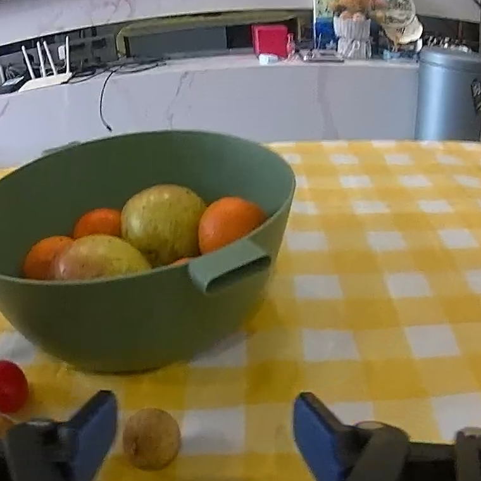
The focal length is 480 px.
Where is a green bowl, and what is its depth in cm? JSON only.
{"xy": [154, 318], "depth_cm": 20.9}
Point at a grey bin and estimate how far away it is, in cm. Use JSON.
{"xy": [453, 78], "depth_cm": 127.3}
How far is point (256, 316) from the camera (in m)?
0.286
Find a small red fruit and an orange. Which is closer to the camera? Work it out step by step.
Small red fruit: pixel (3, 389), depth ~ 22.8 cm
Orange: pixel (228, 218), depth ~ 27.2 cm
Compare the depths: 22.8 < 27.2
Closer: small red fruit
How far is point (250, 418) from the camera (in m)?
0.224
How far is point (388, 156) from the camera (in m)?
0.482
